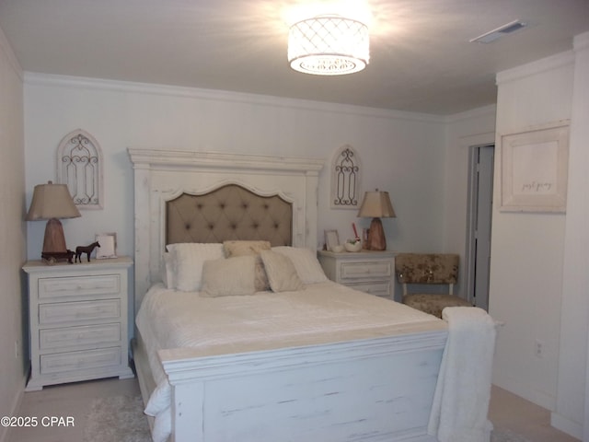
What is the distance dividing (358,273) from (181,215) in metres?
1.57

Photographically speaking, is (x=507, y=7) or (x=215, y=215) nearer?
(x=507, y=7)

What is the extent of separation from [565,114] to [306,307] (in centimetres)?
197

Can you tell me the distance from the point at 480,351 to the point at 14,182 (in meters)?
2.85

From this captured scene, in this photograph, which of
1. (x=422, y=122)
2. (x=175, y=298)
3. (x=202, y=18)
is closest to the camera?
(x=202, y=18)

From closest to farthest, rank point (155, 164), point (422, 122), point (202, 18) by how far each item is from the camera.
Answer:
point (202, 18)
point (155, 164)
point (422, 122)

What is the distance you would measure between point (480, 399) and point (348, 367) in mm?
655

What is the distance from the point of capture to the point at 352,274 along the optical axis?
3.92 meters

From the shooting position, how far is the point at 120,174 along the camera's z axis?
3.52 m

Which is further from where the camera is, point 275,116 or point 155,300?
point 275,116

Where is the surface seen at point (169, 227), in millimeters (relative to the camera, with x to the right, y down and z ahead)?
(-985, 55, 3578)

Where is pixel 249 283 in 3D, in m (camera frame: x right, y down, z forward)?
(-0.30, 0.41, 3.00)

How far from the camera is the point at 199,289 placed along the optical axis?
3111 mm

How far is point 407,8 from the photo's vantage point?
2.10 meters

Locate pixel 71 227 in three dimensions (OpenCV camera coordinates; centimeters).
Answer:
(-168, 5, 340)

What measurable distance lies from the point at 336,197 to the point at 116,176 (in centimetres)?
192

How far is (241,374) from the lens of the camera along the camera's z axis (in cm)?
179

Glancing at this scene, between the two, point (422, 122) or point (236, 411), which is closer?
point (236, 411)

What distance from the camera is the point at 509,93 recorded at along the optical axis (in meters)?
3.13

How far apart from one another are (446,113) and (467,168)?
0.59 m

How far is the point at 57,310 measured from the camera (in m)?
3.01

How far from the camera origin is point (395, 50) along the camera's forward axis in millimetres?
2674

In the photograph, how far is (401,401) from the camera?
2.11m
